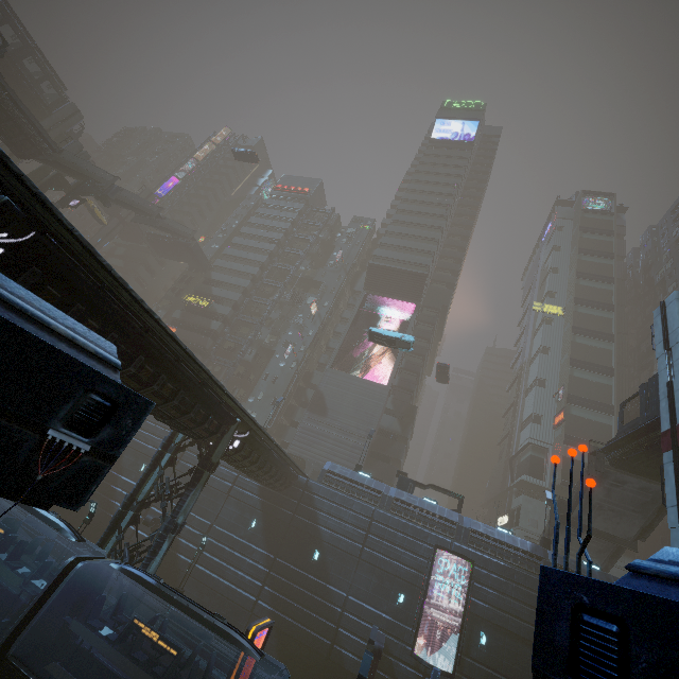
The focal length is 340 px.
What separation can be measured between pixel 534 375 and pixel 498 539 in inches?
1378

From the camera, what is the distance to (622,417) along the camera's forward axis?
2347cm

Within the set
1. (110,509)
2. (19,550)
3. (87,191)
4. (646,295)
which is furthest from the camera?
(646,295)

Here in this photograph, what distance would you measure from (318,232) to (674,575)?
64.4 meters

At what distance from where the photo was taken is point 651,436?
65.3ft

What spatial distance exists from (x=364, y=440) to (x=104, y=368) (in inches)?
1559

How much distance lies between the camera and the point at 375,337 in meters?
32.4

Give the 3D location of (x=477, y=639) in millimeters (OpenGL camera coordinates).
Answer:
(9029, -19546, -22141)

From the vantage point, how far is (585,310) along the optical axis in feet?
177

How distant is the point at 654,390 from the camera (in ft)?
67.4

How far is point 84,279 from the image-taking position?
346 inches

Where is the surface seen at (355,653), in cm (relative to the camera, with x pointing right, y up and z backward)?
(108, -2065, -2236)

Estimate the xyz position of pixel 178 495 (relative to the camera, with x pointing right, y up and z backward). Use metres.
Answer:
(-8.17, -7.95, -17.25)

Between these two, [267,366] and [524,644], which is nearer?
[524,644]

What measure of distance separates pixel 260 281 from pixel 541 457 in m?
49.6

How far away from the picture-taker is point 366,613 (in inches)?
922

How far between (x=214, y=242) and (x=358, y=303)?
108ft

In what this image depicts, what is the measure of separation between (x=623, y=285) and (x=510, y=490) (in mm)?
40536

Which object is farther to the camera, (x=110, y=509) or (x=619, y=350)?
(x=619, y=350)

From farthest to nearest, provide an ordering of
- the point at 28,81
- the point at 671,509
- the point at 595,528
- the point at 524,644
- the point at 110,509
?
the point at 28,81, the point at 110,509, the point at 595,528, the point at 524,644, the point at 671,509

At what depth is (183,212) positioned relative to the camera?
245 ft

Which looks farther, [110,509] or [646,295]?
[646,295]

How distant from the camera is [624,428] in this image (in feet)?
74.6
